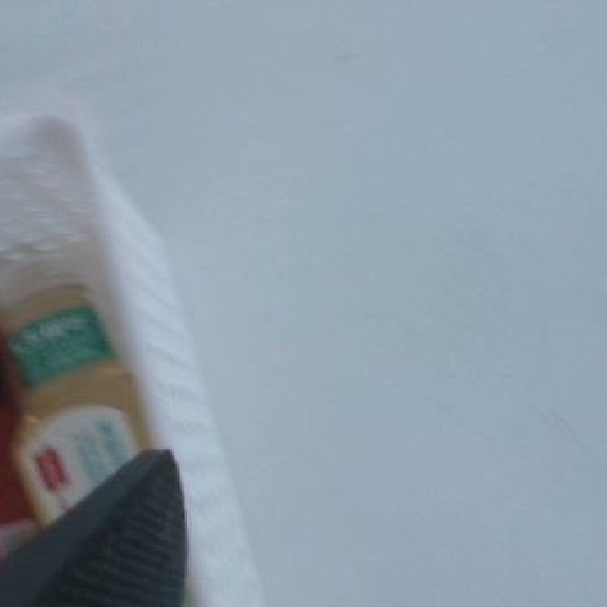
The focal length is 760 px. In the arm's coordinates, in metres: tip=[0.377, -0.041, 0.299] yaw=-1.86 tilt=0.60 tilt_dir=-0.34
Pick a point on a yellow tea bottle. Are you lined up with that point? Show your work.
Yellow tea bottle: at (69, 405)
Going straight down, the gripper lands at: (400, 480)
Gap right in the image ≈ -0.133 m
Gap up in the image ≈ 0.037 m
Image right, in the arm's axes = (cos(yaw), sin(yaw)) = (cos(-1.86), sin(-1.86)) = (-0.285, -0.958)
Image up, in the arm's axes = (-sin(yaw), cos(yaw)) = (0.958, -0.285)
Move = gap right · image right + gap up · image up = -0.133 · (-0.285, -0.958) + 0.037 · (0.958, -0.285) = (0.073, 0.117) m
Target = tip + move = (0.377, -0.041) + (0.073, 0.117) = (0.450, 0.076) m
Length of the move = √(0.073² + 0.117²) = 0.138 m
Lined up (within 0.02 m)? 0.138 ≥ 0.02, so no
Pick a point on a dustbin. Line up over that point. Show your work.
Dustbin: at (145, 338)
Going straight down, the gripper lands at: (400, 480)
Gap right in the image ≈ -0.097 m
Gap up in the image ≈ 0.059 m
Image right, in the arm's axes = (cos(yaw), sin(yaw)) = (cos(-1.86), sin(-1.86)) = (-0.285, -0.958)
Image up, in the arm's axes = (-sin(yaw), cos(yaw)) = (0.958, -0.285)
Move = gap right · image right + gap up · image up = -0.097 · (-0.285, -0.958) + 0.059 · (0.958, -0.285) = (0.084, 0.076) m
Target = tip + move = (0.377, -0.041) + (0.084, 0.076) = (0.461, 0.035) m
Length of the move = √(0.084² + 0.076²) = 0.113 m
Lined up to begin with (within 0.02 m)? 0.113 ≥ 0.02, so no
